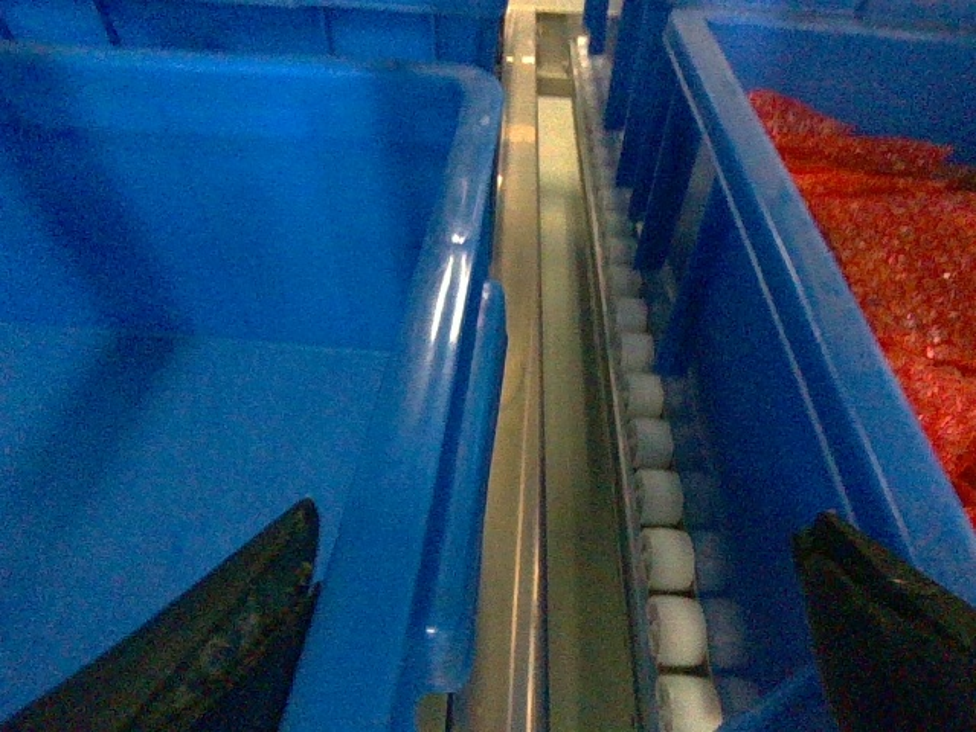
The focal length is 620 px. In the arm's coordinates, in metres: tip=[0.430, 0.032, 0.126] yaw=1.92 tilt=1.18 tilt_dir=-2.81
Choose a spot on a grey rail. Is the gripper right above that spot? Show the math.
Grey rail: at (526, 382)
Going straight down, the gripper lands at: (505, 700)
Gap right in the picture ~ 0.010 m
Gap up in the picture ~ 0.156 m
Picture right, in the arm's axes = (cos(yaw), sin(yaw)) = (cos(1.92), sin(1.92)) = (-0.342, 0.940)
Picture up, in the arm's axes = (-sin(yaw), cos(yaw)) = (-0.940, -0.342)
Move = gap right * picture right + gap up * picture up = 0.010 * (-0.342, 0.940) + 0.156 * (-0.940, -0.342) = (-0.150, -0.044) m
Target = tip + move = (0.430, 0.032) + (-0.150, -0.044) = (0.280, -0.012) m
Distance to move = sqrt((-0.150)**2 + (-0.044)**2) = 0.156 m
Lined up (within 0.02 m)? 0.156 >= 0.02, so no
